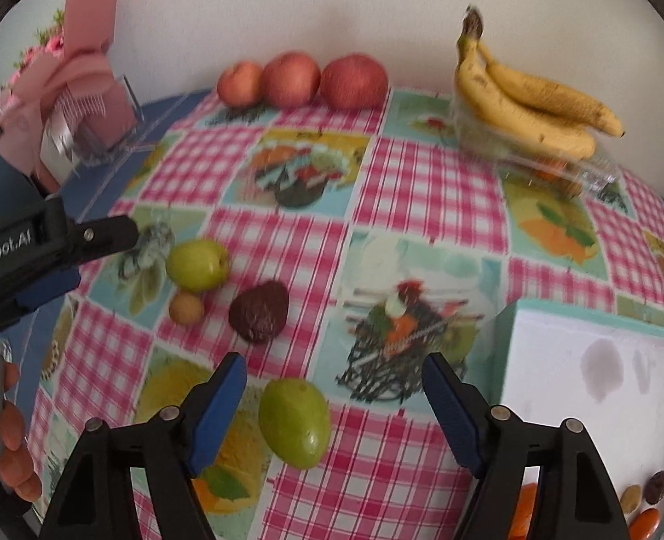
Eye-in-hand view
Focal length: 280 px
> distance from camera to point (122,148)?
I'd estimate 34.6 centimeters.
> Give me the direct distance from point (448,195) to point (154,127).
Approximately 45.0 centimeters.
> how far away is point (161,89) from the camera in this shot
I'd say 40.5 centimeters.
> distance from camera to point (128,186)?
I'd say 28.5 centimeters.
